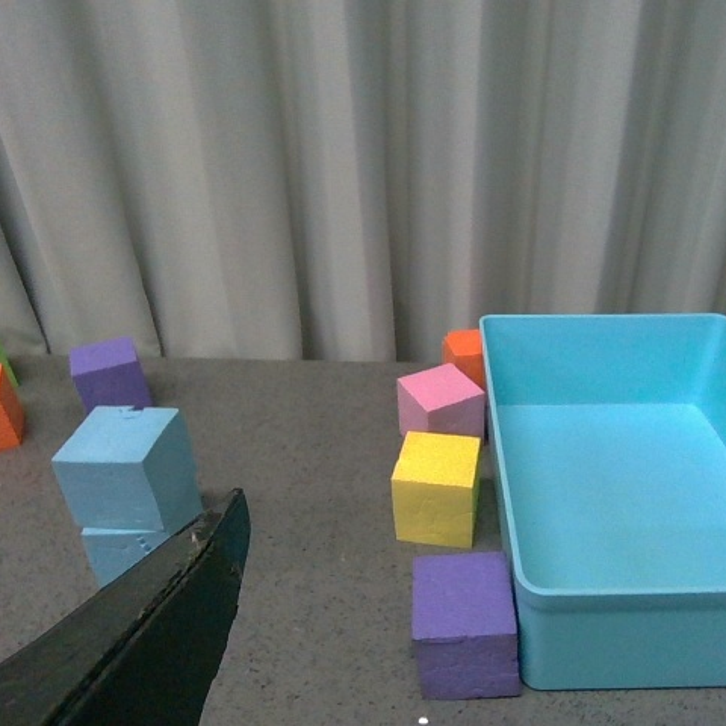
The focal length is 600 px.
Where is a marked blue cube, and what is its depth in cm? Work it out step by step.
Position in the image: (123, 468)
Opposite edges: (55, 470), (195, 470)
Span in the image = 195 - 55 = 140 px
Physical span: about 9.2 cm
Depth = focal length * physical span / span in the image = 600 * 9.2 / 140 = 39.4 cm
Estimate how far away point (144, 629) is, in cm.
7.0
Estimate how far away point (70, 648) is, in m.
0.065
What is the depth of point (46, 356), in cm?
73.5
